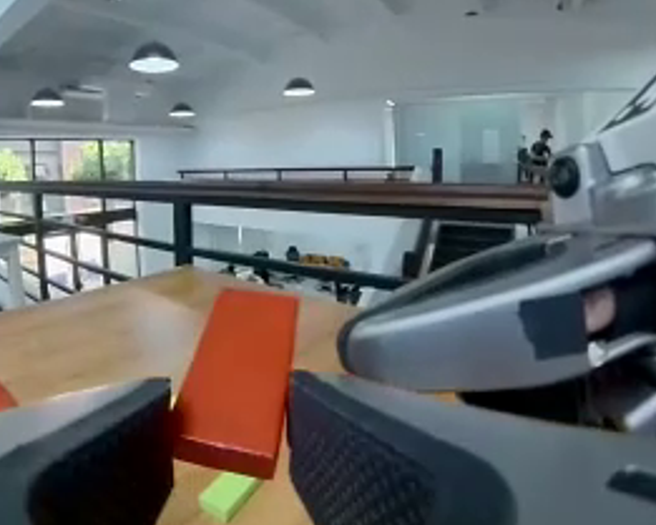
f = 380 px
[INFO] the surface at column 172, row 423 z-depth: 4.0 in
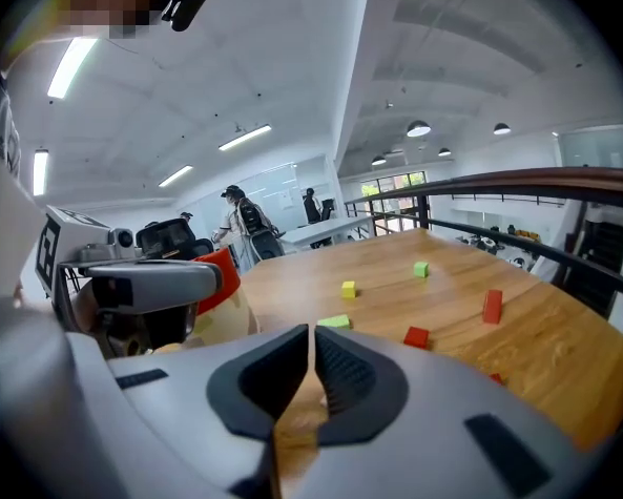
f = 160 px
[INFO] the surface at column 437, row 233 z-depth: 24.2 in
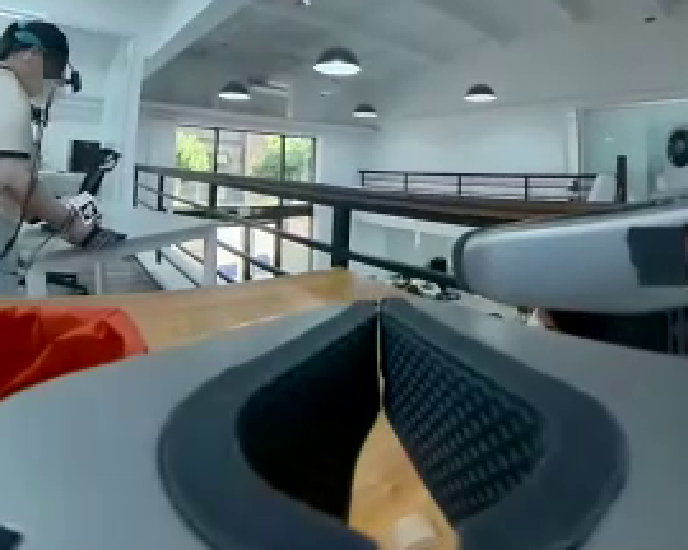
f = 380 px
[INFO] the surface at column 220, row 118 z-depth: 218.6 in
